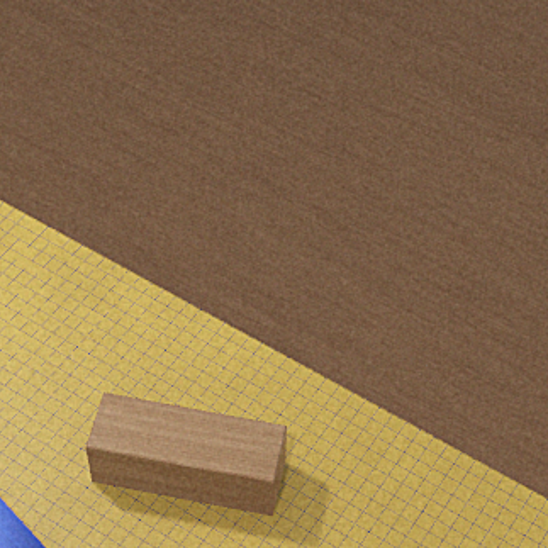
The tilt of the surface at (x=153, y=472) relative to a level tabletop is 90 deg.
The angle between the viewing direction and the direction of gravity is 38 deg.
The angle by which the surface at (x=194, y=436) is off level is 0 deg.
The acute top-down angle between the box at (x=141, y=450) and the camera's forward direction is 80 deg.
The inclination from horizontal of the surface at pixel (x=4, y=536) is 0 deg.
